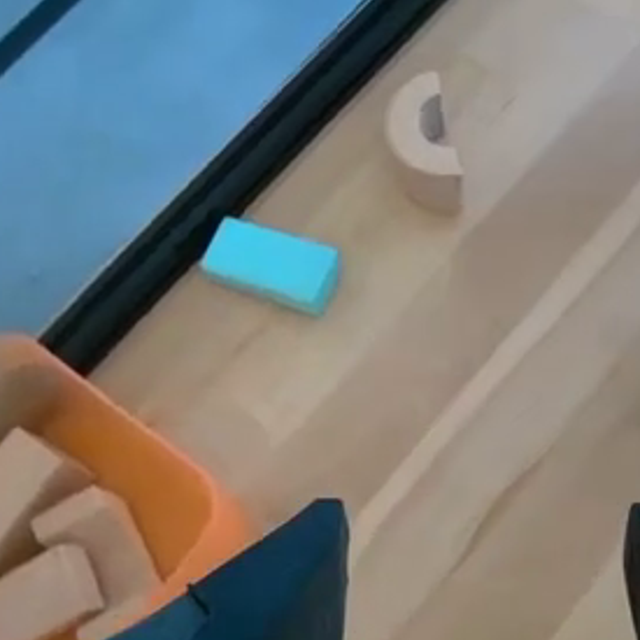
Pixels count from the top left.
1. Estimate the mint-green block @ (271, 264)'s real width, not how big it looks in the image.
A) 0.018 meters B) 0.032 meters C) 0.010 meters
B
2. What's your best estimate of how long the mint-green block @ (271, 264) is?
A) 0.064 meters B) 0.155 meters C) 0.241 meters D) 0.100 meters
A
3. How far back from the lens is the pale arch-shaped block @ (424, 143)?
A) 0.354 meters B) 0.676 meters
A
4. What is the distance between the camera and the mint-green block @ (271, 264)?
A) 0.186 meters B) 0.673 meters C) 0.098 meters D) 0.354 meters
D
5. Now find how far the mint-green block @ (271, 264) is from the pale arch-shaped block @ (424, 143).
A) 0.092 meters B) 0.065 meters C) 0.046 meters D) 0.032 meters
A
